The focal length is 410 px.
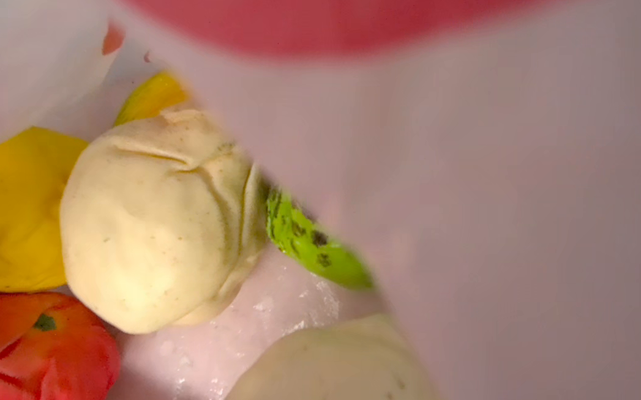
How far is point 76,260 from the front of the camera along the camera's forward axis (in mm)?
126

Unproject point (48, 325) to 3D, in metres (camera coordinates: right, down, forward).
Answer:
(-0.099, 0.043, 0.152)

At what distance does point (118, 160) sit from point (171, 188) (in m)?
0.017

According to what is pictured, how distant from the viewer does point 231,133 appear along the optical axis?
131mm

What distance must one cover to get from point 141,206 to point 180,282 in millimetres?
24

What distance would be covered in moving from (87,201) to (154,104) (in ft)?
0.160

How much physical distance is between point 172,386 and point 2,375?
0.064m

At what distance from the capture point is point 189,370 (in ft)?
0.593

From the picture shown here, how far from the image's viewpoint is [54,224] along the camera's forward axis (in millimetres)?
143

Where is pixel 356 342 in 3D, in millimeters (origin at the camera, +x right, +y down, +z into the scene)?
(8, 28, 86)

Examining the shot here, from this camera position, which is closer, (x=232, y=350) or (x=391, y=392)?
(x=391, y=392)

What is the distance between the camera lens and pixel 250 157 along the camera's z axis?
0.135m

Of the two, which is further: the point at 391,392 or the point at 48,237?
the point at 48,237

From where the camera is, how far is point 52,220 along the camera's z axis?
14.3cm

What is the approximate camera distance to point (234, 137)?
0.132m

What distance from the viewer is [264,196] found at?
0.139 metres

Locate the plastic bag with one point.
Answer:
(625, 258)

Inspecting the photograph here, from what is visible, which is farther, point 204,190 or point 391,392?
point 204,190
